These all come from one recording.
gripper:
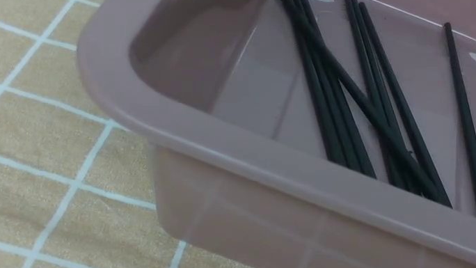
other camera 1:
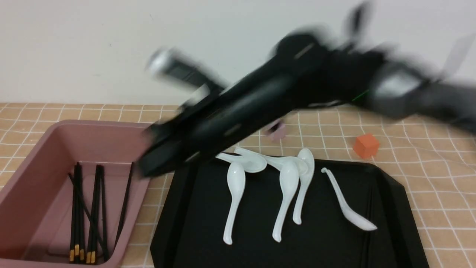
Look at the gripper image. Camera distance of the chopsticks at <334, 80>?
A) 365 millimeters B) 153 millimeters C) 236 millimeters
A) 365 millimeters
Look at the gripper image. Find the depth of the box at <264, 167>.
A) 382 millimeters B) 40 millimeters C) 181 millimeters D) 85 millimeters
C) 181 millimeters
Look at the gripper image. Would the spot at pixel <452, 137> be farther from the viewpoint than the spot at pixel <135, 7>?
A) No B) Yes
B) Yes
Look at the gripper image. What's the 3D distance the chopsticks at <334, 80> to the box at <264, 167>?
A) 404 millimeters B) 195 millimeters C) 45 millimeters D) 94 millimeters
B) 195 millimeters
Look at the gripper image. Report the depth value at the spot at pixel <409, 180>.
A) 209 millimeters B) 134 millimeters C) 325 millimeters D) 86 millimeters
C) 325 millimeters
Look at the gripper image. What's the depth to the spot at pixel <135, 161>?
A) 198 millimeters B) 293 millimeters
B) 293 millimeters
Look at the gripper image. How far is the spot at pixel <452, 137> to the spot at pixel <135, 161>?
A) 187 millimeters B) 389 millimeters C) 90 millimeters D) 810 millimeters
A) 187 millimeters
